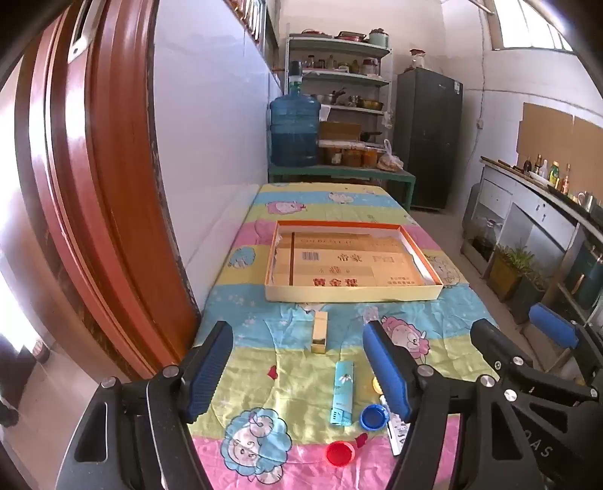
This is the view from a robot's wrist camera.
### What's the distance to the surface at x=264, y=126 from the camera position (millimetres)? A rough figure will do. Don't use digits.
nine hundred twenty-seven millimetres

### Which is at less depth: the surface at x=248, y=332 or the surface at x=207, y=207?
the surface at x=248, y=332

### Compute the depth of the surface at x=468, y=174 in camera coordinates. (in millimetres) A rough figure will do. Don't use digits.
one thousand seven hundred seventy-four millimetres

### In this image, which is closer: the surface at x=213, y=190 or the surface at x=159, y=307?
the surface at x=159, y=307

